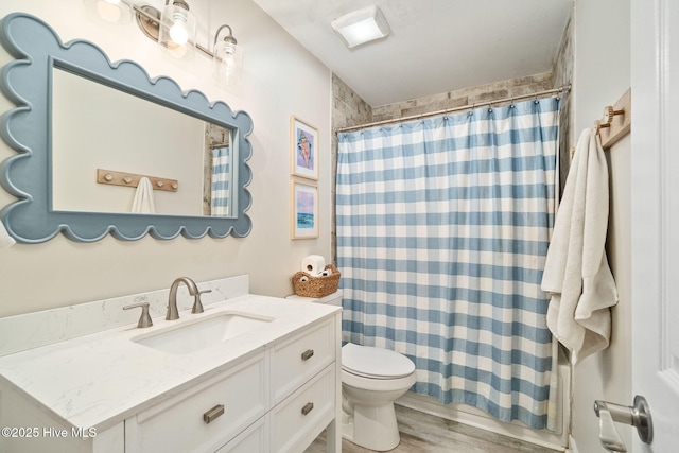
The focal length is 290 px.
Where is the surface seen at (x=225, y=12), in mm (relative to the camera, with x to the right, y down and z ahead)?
(-570, -1072, 1452)

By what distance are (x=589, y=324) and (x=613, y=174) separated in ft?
1.66

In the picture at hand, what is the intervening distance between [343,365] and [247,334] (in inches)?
37.2

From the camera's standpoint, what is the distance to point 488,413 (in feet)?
5.87

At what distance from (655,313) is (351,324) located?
1.99 m

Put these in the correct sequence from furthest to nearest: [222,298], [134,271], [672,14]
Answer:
[222,298] > [134,271] > [672,14]

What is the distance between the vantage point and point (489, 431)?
70.9 inches

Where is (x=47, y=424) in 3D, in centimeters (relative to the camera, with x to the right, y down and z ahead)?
(-60, 41, 60)

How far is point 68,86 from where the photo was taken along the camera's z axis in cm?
94

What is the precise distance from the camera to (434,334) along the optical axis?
77.7 inches

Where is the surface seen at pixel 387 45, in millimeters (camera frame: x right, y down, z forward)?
(325, -1222, 1955)

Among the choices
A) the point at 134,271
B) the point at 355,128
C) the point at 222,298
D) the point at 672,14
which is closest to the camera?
the point at 672,14

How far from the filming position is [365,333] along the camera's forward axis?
2.22 metres

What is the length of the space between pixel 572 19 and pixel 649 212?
1.81 m

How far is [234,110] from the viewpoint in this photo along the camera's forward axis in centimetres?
150

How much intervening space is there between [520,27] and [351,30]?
103 cm

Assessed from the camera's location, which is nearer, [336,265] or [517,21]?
[517,21]

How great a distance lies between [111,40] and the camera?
1.04 meters

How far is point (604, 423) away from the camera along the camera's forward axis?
1.72 feet

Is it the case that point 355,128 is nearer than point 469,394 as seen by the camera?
No

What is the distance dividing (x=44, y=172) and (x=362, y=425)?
6.10 feet

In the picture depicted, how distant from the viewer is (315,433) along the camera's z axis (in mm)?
1134
